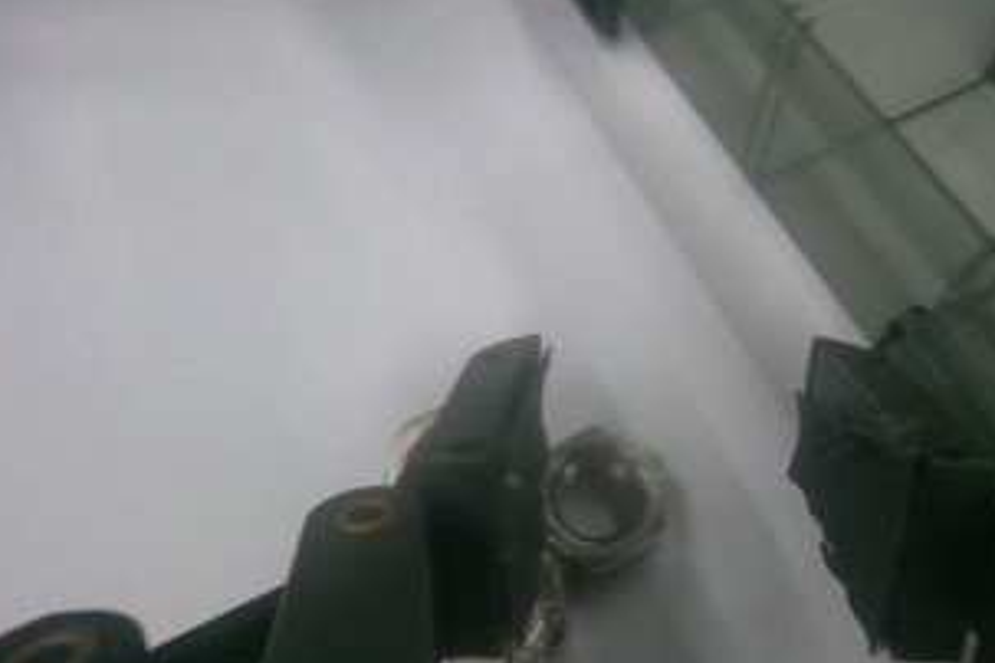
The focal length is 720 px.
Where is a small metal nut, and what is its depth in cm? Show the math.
Position in the image: (605, 497)
Edges: (604, 431), (604, 572)
Span in the image = 572 - 431 = 141 px
Actual span ≈ 2.3 cm
Distance = focal length × actual span / span in the image = 720 × 2.3 / 141 = 11.7 cm
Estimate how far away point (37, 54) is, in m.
0.168
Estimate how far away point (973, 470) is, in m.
0.066
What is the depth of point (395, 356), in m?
0.135
